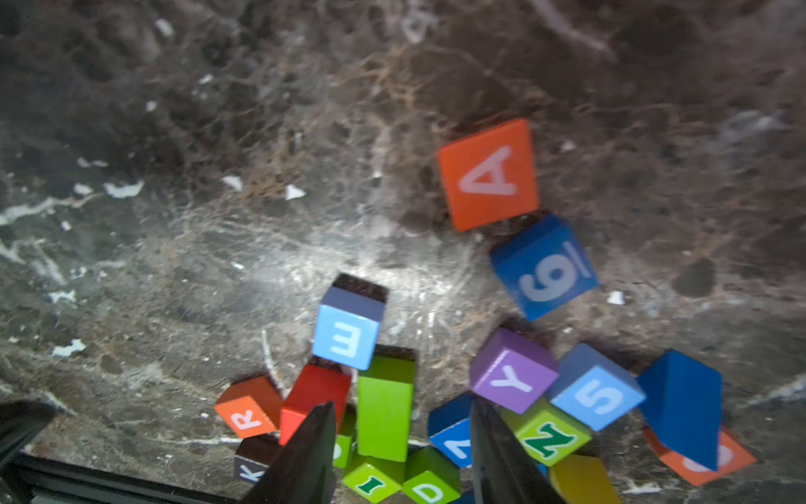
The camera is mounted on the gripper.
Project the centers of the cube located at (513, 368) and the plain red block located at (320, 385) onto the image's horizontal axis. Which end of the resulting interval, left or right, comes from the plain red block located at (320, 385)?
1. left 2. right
1.

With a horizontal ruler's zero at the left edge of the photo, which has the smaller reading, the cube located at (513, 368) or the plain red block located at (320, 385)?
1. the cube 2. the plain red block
2.

